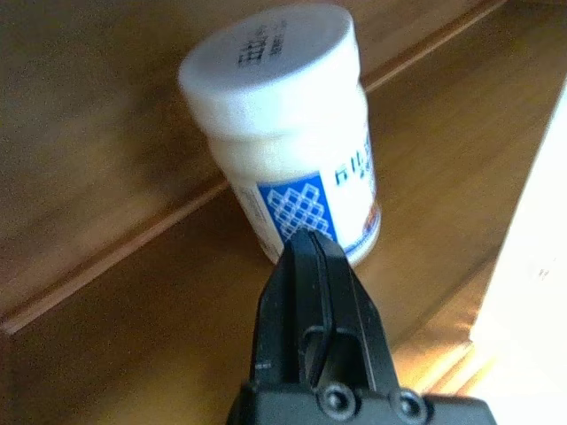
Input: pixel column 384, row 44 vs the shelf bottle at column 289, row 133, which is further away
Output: Pixel column 384, row 44
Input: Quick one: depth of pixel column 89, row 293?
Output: ~20.4 centimeters
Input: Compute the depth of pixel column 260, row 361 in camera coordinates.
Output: ~6.6 centimeters
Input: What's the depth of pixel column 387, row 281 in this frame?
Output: ~15.0 centimeters
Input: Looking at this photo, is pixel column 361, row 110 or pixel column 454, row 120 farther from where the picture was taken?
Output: Pixel column 454, row 120
